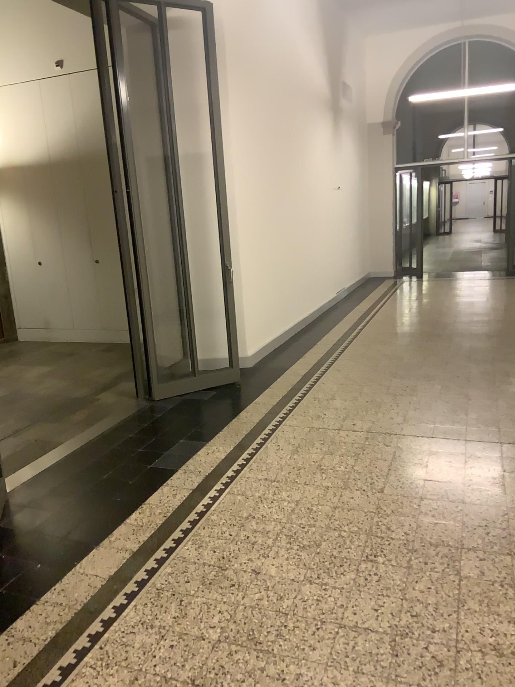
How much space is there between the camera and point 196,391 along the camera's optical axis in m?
4.88

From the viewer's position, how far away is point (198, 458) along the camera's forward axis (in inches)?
139

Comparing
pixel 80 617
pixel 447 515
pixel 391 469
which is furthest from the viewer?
pixel 391 469

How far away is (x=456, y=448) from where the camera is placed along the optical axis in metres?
3.45

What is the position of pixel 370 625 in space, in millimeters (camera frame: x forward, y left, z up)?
(2053, -410, -1043)

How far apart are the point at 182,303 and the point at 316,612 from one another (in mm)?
3046

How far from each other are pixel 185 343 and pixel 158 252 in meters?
0.79

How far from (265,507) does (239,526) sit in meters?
0.21

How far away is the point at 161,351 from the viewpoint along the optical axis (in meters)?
4.70

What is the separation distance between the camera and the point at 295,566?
2418 mm

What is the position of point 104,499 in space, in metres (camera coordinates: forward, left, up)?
(3.07, 0.82, -0.88)

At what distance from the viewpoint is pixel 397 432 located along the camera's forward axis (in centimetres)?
375

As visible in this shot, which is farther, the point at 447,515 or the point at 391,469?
the point at 391,469

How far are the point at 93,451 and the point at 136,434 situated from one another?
1.12 ft

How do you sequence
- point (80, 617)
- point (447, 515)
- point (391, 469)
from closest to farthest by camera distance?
point (80, 617)
point (447, 515)
point (391, 469)

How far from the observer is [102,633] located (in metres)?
2.09

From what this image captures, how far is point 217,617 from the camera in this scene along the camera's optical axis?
2143 millimetres

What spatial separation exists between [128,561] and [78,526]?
44 centimetres

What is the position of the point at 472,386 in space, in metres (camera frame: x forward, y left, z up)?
(4.53, -1.72, -0.40)

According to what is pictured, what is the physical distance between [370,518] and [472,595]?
25.7 inches

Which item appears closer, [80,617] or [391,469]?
[80,617]

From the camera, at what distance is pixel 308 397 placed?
4.55 m
